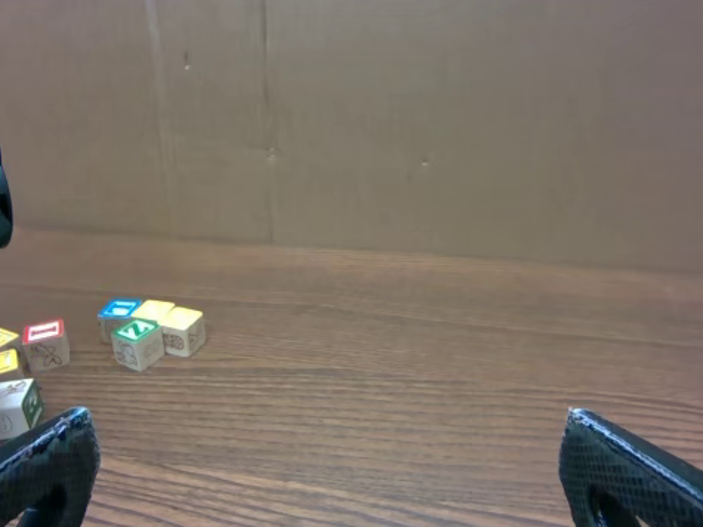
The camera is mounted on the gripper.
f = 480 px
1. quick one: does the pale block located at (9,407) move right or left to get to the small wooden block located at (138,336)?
right
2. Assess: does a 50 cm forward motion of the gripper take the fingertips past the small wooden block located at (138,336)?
Yes.
